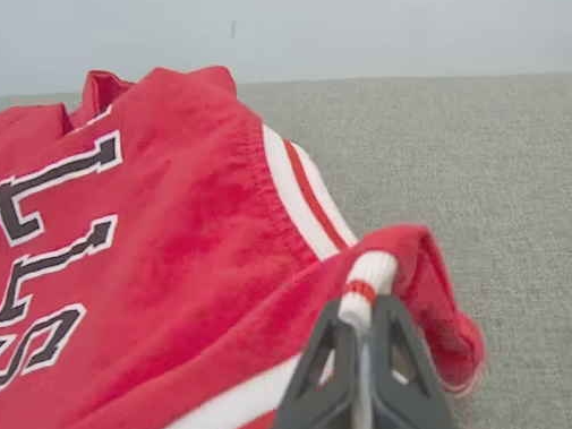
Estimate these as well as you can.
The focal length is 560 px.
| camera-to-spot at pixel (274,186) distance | 7.4 in. |
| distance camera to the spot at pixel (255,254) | 6.9 in. |
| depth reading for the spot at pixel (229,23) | 23.4 in. |
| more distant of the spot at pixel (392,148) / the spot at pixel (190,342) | The spot at pixel (392,148). |
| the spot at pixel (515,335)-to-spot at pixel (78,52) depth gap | 17.7 in. |
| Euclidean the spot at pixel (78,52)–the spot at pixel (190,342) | 21.7 in. |
